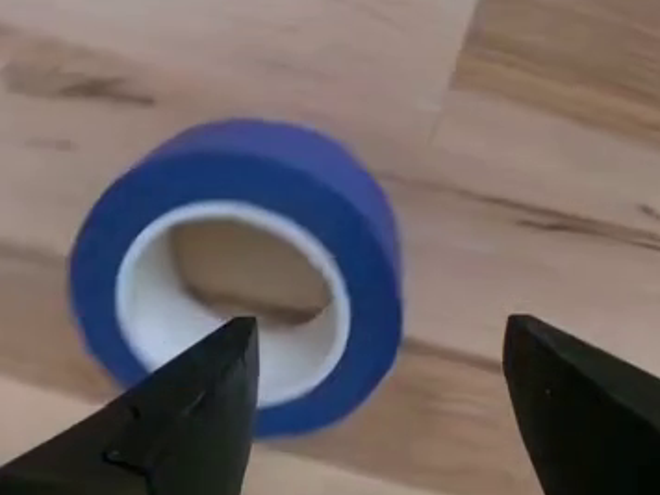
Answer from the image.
the blue tape roll seen at (240, 275) sideways distance from gripper: 3 cm left
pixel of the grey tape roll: can't see any grey tape roll
